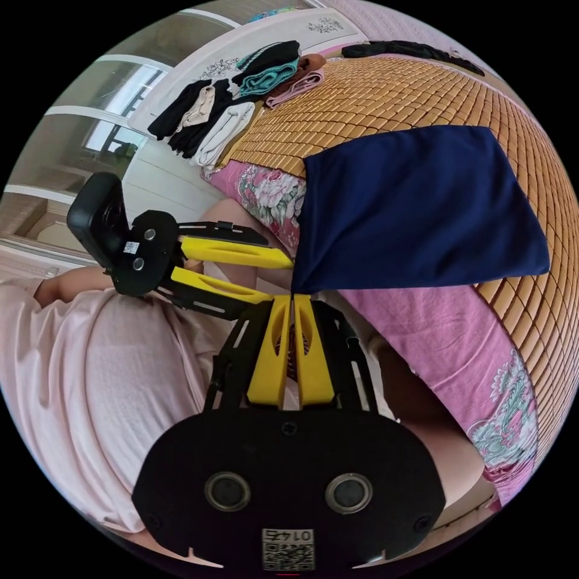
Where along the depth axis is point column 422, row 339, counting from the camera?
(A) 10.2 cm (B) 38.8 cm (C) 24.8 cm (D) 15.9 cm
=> D
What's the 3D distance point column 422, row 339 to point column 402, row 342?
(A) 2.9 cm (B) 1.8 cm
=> A
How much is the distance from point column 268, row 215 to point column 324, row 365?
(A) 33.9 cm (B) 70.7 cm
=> A
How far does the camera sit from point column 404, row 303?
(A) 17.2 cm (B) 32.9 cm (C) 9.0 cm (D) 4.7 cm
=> A
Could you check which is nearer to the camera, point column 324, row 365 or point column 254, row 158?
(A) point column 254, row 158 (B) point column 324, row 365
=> B
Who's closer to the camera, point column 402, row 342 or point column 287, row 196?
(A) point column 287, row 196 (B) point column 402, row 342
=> B
